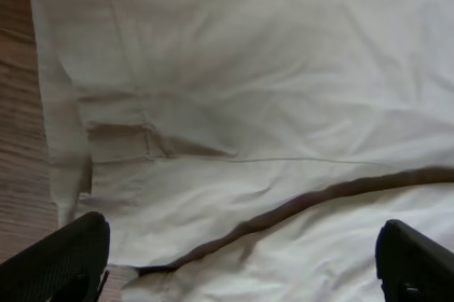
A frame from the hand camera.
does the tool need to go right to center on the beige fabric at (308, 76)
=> Yes
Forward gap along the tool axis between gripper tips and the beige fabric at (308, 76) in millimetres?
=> 91
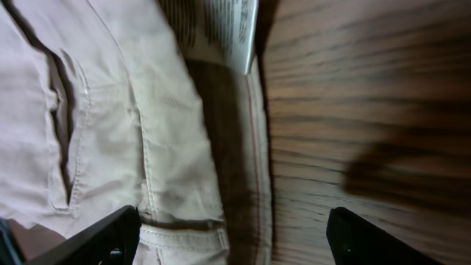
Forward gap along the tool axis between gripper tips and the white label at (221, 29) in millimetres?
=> 39
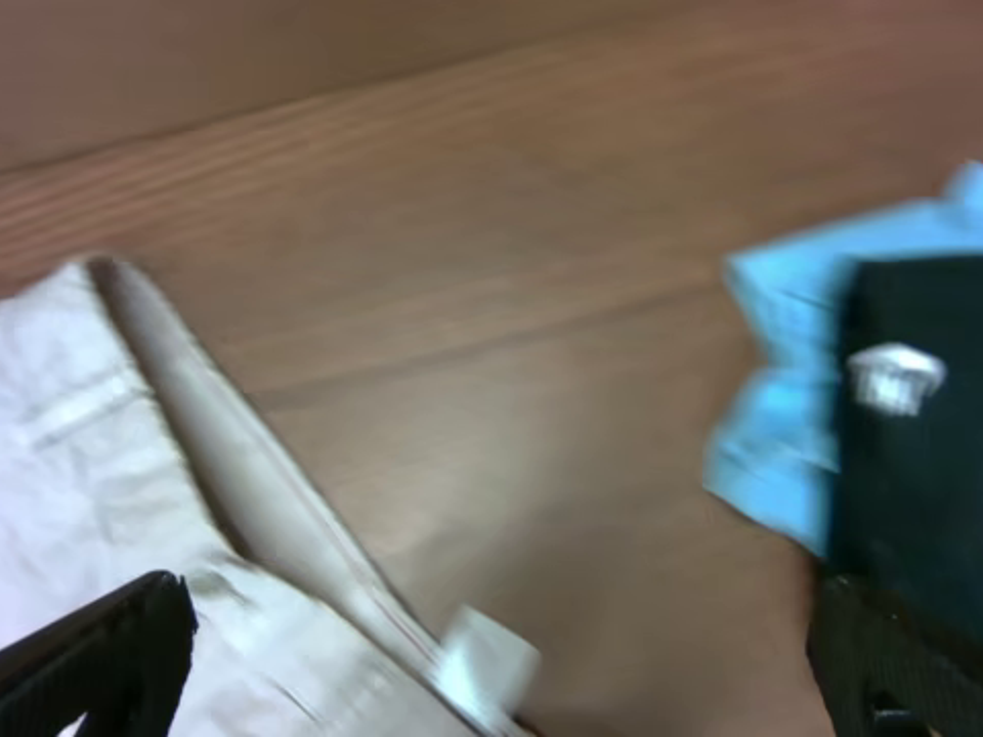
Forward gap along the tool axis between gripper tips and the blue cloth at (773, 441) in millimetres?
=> 190
